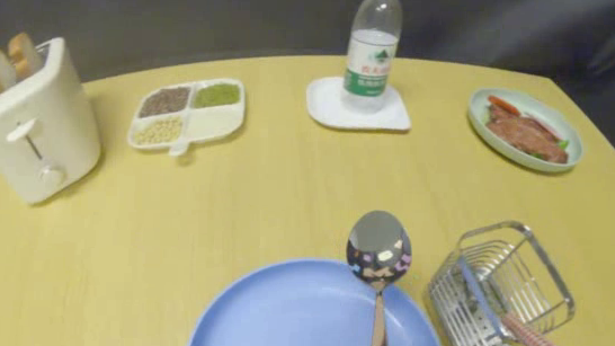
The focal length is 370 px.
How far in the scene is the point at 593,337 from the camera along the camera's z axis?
10.47 inches

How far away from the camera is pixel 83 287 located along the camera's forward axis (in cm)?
31.8

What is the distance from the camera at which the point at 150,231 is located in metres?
0.373

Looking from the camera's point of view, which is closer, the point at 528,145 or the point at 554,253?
the point at 554,253

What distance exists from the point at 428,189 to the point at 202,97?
0.355m

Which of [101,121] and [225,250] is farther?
[101,121]

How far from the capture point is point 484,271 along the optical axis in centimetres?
31.9

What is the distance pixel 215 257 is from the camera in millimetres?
351

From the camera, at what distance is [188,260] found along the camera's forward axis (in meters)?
0.347

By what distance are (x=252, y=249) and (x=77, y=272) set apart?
7.96 inches

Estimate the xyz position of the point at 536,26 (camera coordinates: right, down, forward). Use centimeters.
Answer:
(47.0, -41.4, 65.6)

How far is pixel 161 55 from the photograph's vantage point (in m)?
0.680

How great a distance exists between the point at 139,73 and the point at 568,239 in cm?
78.1

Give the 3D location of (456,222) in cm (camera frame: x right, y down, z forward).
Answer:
(16.9, 6.1, 39.3)

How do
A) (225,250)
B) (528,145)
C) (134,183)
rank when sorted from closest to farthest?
1. (225,250)
2. (134,183)
3. (528,145)

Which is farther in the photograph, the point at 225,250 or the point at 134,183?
the point at 134,183

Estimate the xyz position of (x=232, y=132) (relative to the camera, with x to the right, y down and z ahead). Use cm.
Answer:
(-10.2, -6.6, 49.6)

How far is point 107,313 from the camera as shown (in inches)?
11.78

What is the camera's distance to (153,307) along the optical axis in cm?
30.7

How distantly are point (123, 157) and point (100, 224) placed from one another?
122 millimetres

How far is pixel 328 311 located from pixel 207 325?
0.106m

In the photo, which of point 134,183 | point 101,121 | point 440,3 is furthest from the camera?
point 440,3
